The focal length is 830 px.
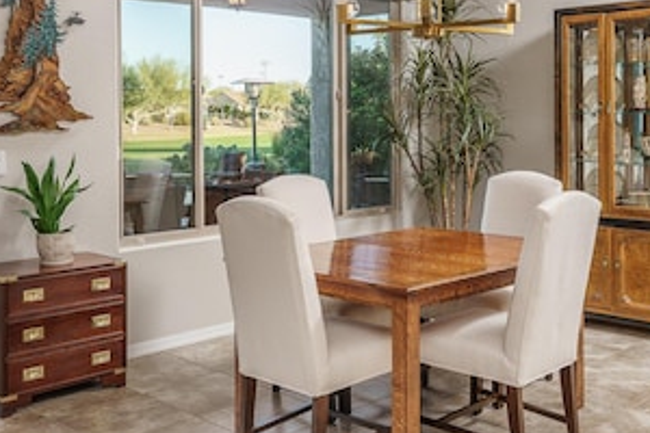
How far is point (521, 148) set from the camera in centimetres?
564

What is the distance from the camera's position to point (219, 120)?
16.3 ft

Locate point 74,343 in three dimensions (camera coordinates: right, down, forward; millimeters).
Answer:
(-1112, 554, 3858)

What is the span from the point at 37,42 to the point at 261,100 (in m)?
1.56

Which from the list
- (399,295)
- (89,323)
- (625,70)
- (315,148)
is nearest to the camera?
(399,295)

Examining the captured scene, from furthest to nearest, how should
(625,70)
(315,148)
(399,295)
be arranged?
(315,148) > (625,70) > (399,295)

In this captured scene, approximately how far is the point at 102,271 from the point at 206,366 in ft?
2.60

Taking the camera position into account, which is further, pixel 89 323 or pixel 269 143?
pixel 269 143

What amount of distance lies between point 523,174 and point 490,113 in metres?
1.62

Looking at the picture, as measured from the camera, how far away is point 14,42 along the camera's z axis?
392 centimetres

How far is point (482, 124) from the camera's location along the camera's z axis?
5484mm

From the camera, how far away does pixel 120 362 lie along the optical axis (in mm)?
4028

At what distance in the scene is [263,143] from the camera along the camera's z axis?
5.25m

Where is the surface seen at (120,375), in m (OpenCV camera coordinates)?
(-0.95, 0.73, 4.03)

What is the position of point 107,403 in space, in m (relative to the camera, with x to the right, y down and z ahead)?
(-0.96, 0.81, 3.84)

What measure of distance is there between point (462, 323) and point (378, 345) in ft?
1.25

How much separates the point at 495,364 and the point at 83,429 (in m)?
1.71

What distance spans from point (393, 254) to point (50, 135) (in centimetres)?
188

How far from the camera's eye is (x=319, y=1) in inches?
215

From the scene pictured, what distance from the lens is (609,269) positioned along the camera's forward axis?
4.79 m

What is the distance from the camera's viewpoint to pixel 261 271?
287 centimetres

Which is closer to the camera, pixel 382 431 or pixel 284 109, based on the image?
pixel 382 431
